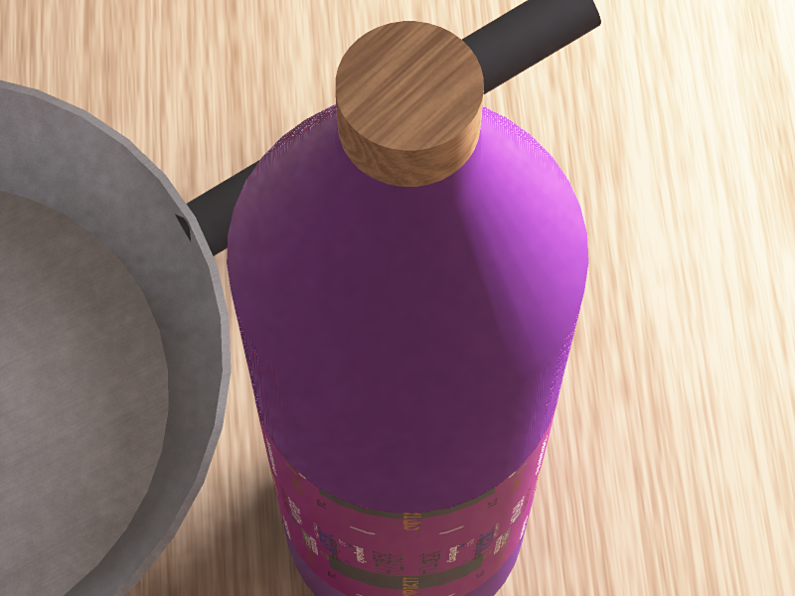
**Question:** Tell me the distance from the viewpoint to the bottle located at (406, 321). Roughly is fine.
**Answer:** 384 mm

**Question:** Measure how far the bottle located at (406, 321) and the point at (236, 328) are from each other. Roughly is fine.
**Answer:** 286 mm

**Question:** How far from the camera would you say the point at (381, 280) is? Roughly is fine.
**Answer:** 377 mm

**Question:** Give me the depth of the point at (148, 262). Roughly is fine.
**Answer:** 656 mm

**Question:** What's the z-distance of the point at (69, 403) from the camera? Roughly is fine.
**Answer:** 646 mm

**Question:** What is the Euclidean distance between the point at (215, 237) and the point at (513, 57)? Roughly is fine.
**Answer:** 128 mm

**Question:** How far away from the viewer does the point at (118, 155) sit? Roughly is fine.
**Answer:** 647 mm

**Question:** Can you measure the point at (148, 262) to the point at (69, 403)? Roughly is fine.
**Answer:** 61 mm

